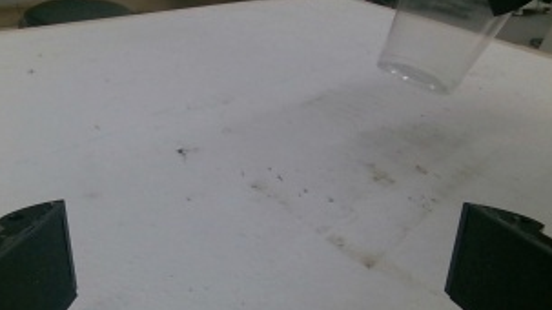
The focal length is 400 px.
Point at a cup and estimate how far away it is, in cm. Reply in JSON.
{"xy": [445, 28], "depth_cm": 20.4}
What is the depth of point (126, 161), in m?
0.21
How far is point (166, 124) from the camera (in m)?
0.25
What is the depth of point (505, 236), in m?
0.08
